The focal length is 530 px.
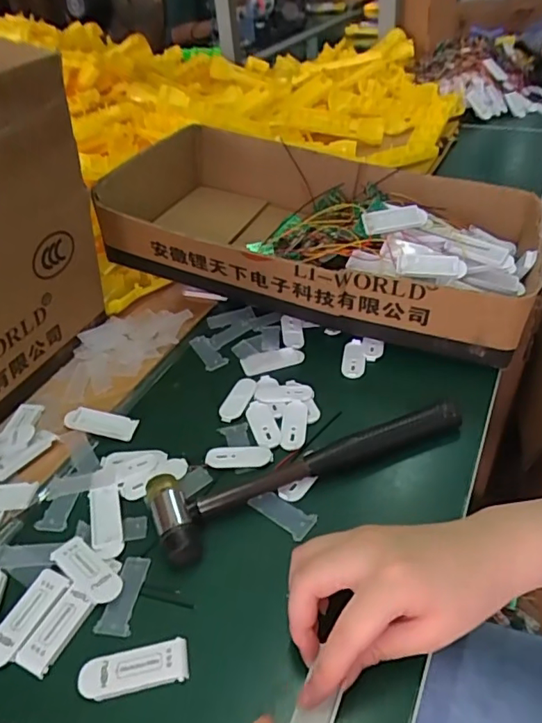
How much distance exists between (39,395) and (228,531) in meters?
0.222

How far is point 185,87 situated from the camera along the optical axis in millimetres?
968

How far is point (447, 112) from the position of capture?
2.882 ft

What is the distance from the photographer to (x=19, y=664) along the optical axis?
11.66 inches

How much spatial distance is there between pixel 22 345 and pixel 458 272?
1.209 feet

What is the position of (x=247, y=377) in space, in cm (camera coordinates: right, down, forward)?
(-2.1, 1.4, 46.9)

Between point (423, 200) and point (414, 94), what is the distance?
1.528ft

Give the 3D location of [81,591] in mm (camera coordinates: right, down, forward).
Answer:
(-115, 140, 322)

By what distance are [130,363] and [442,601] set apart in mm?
334

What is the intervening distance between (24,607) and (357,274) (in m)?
0.335

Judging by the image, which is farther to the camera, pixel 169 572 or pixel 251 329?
pixel 251 329

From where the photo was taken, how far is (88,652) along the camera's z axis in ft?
0.980

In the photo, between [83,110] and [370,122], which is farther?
[370,122]

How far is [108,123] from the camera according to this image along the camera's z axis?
28.50 inches

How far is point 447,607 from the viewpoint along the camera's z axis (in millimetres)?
265

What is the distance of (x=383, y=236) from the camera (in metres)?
0.479

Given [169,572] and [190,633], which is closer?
[190,633]

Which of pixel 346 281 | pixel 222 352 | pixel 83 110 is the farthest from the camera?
pixel 83 110

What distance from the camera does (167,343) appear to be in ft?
1.652

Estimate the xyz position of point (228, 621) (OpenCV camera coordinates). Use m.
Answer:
(-0.025, 0.153, 0.312)

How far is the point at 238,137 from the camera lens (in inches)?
24.51

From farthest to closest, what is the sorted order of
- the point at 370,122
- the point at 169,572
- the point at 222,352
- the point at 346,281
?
the point at 370,122 > the point at 222,352 > the point at 346,281 > the point at 169,572

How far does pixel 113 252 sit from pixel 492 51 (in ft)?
2.875
